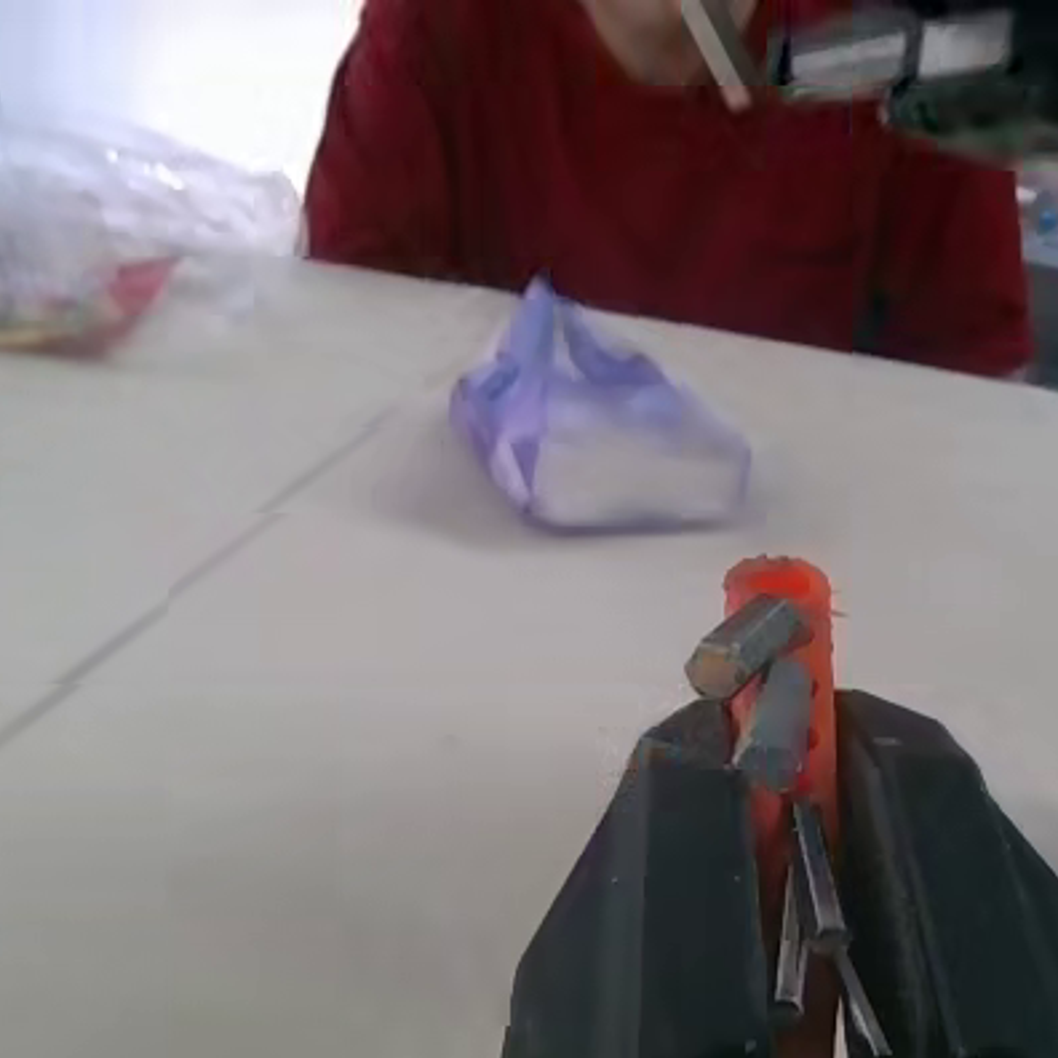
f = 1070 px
Would you mind estimating how wide the purple packet is in millimetres? -> 106 millimetres
Quick one: depth of the red shirt in millimetres? -> 780 millimetres
